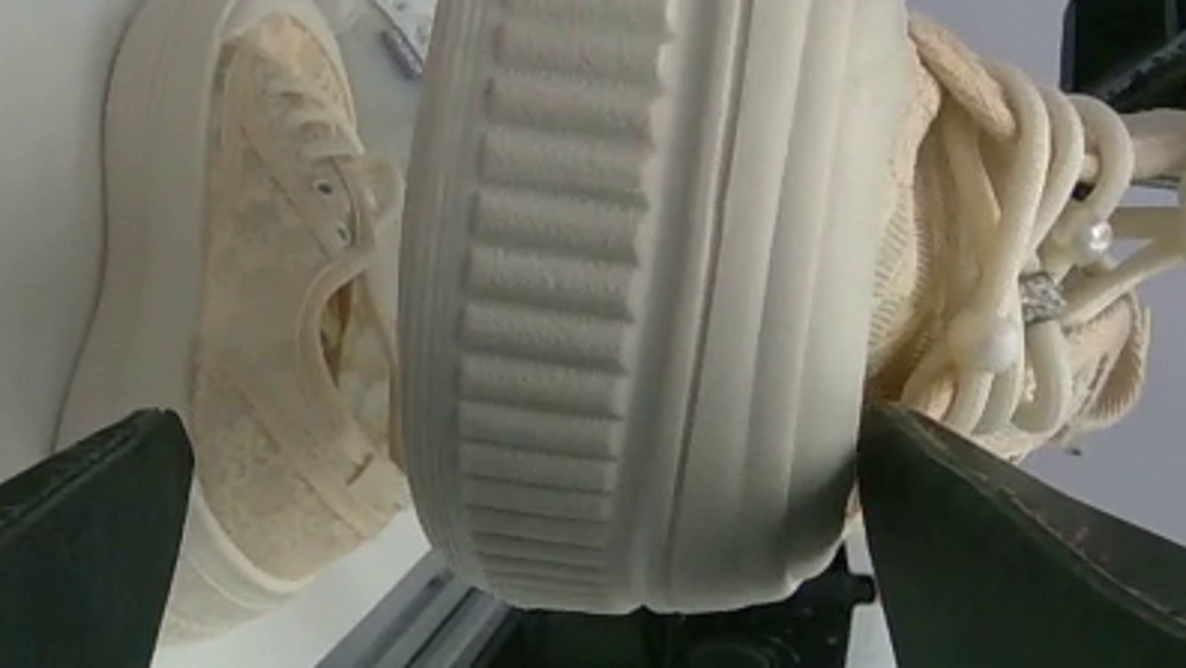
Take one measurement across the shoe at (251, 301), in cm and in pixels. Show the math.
Real size ≈ 8.5 cm
Edge pixels: (97, 304), (373, 299)
Size in pixels = √((373 - 97)² + (304 - 299)²) = 276 px
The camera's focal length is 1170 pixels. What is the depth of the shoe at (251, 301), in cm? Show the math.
Depth = focal length × real size / size in pixels = 1170 × 8.5 / 276 = 36.0 cm
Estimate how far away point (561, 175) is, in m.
0.126
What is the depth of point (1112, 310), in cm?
19.7
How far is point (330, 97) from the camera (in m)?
0.424
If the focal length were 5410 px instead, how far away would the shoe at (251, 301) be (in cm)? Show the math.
Depth = focal length × real size / size in pixels = 5410 × 8.5 / 276 = 166.6 cm
